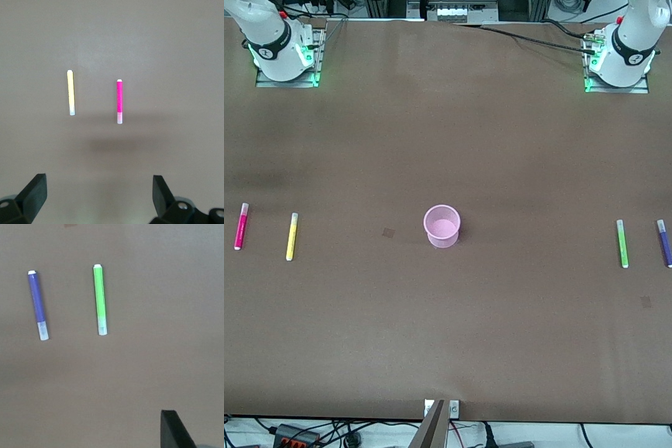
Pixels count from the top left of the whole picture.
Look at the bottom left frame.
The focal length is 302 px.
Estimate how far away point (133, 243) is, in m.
0.553
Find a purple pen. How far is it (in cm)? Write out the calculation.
Location: (38, 305)
Opposite edges: (32, 271), (45, 339)
Size in pixels = √((45 − 32)² + (339 − 271)²) = 69 px
True size ≈ 13.2 cm
Distance = focal length × true size ÷ size in pixels = 302 × 13.2 ÷ 69 = 57.8 cm
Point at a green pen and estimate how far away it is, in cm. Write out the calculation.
Location: (100, 300)
Opposite edges: (97, 264), (102, 334)
Size in pixels = √((102 − 97)² + (334 − 264)²) = 70 px
True size ≈ 13.2 cm
Distance = focal length × true size ÷ size in pixels = 302 × 13.2 ÷ 70 = 56.9 cm
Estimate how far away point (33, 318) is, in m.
0.572
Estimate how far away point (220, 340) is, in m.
0.573
